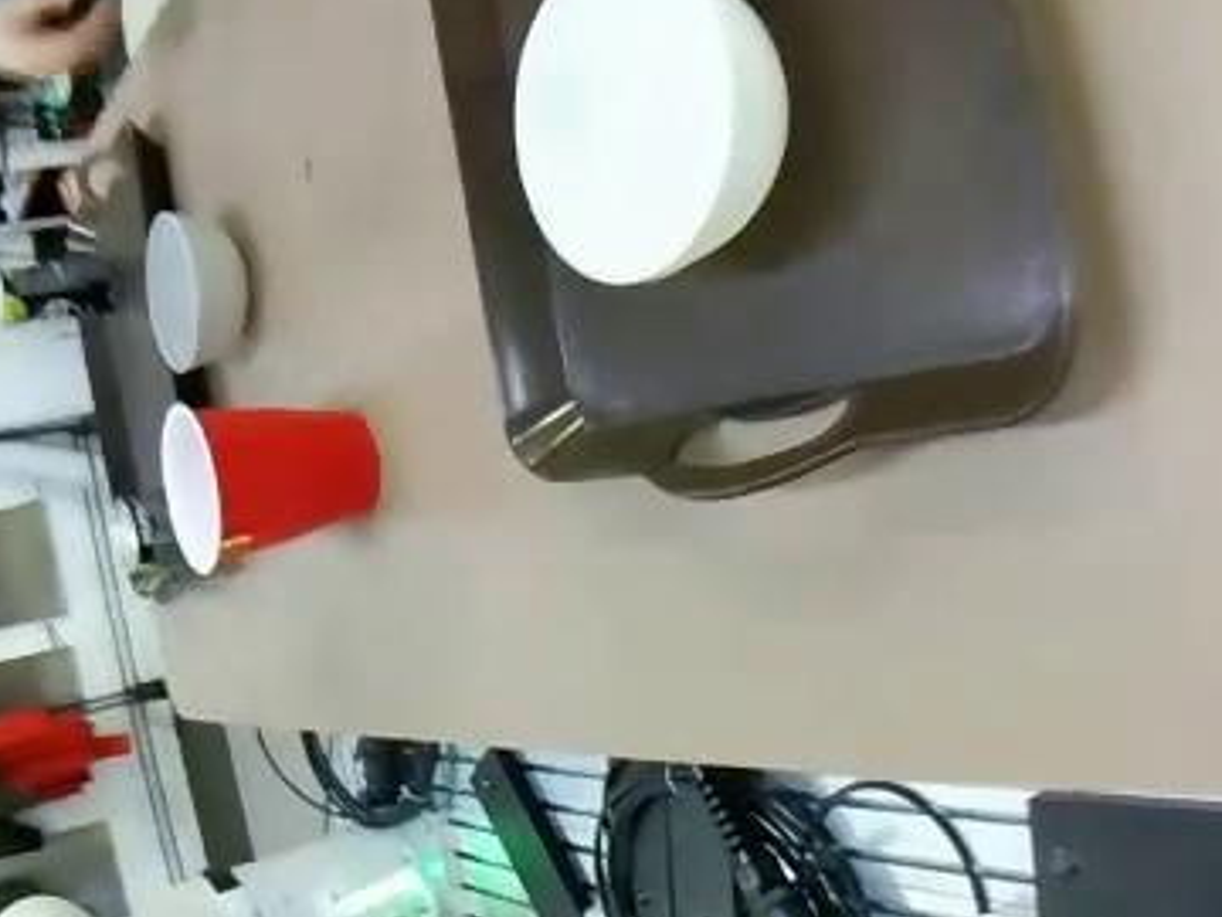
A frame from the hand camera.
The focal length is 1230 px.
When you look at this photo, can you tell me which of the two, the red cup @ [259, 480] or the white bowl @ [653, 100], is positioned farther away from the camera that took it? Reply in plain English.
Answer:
Of the red cup @ [259, 480] and the white bowl @ [653, 100], the one sitting further away is the red cup.
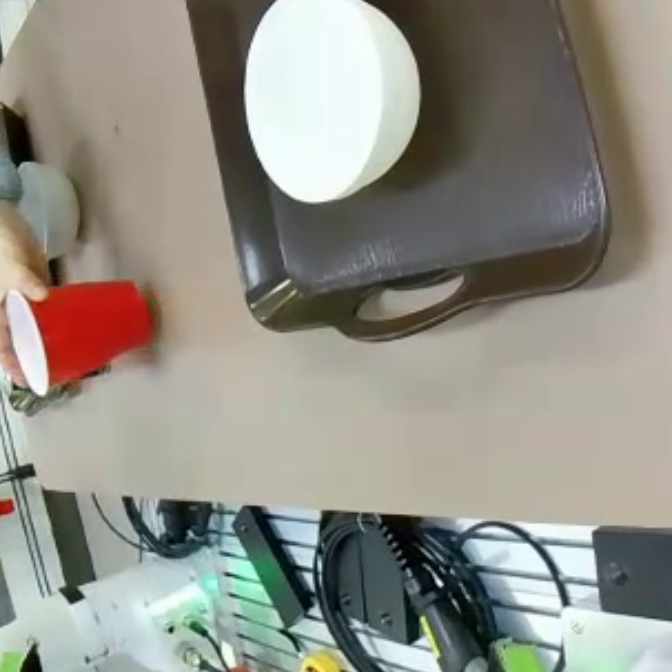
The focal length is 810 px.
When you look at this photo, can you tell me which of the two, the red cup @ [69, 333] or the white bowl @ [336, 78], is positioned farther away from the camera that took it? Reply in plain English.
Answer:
Of the red cup @ [69, 333] and the white bowl @ [336, 78], the one sitting further away is the red cup.
